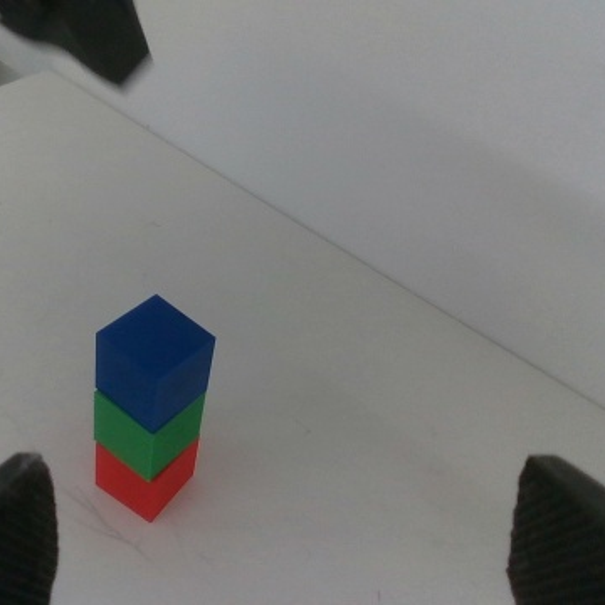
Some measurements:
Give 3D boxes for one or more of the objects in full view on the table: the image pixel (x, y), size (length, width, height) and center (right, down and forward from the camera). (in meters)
- red cube: [147, 499], [0.065, 0.033, 0.045], [-0.105, 0.125, 0.511] m

